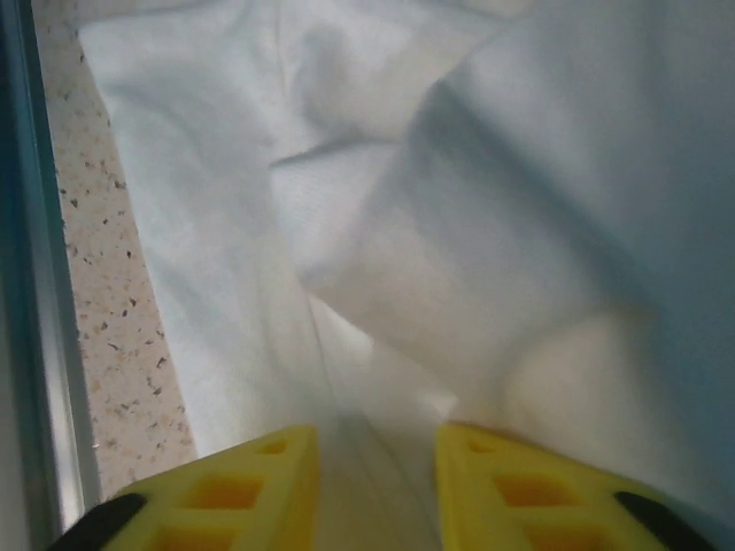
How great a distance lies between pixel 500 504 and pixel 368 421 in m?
0.047

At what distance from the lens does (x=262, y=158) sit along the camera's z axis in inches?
4.80

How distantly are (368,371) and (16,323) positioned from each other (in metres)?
0.112

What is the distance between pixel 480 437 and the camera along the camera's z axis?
8.2 cm

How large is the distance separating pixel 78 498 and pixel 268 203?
3.73 inches

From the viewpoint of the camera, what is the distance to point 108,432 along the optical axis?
0.121 metres

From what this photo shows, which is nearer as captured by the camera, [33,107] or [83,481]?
[83,481]

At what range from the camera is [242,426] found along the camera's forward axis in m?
0.112

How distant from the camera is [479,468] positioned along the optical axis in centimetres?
7.1

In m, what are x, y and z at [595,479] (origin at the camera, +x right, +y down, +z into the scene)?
(0.034, 0.030, 0.067)

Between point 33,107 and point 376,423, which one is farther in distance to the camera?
point 33,107

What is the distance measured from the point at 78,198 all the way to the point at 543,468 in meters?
0.143

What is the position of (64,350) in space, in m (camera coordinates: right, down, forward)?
(-0.088, 0.020, 0.129)

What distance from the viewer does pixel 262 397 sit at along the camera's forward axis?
112 mm

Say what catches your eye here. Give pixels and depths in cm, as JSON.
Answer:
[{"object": "metal rail", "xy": [46, 380], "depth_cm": 13.0}]

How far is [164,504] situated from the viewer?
62 mm

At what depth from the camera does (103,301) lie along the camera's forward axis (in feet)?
0.419

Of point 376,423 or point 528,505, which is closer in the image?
point 528,505
